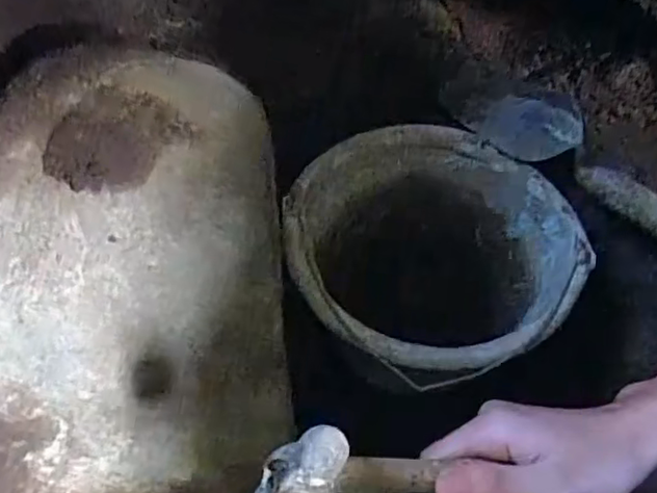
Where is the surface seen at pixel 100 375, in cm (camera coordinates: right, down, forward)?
(-14.6, 8.3, 42.8)

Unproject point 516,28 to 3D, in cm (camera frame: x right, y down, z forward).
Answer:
(17.9, -20.8, 62.1)

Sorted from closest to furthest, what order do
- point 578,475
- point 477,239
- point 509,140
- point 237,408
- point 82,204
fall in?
point 578,475, point 82,204, point 237,408, point 509,140, point 477,239

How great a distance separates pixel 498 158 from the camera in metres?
0.604

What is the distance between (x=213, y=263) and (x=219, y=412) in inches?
4.12

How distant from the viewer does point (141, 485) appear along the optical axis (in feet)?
1.488

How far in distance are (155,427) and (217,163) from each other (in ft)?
0.597

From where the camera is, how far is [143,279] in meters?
0.415

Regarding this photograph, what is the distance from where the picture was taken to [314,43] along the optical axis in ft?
2.105

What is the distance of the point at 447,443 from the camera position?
1.154 feet

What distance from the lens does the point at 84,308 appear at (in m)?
0.414

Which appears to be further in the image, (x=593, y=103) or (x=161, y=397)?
(x=593, y=103)

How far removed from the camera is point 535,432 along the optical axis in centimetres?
34.9

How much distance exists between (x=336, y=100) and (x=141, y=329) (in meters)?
0.353

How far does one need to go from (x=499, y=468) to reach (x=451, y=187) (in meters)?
0.361

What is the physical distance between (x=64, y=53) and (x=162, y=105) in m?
0.080

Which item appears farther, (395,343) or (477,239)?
(477,239)

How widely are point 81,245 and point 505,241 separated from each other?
0.407m

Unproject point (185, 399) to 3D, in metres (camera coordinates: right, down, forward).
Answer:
(-0.095, 0.102, 0.440)

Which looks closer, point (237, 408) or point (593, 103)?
point (237, 408)

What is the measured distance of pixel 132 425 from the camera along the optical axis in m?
0.442

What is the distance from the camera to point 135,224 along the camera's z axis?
40.8 cm

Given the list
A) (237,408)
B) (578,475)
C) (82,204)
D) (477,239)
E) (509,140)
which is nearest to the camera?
(578,475)
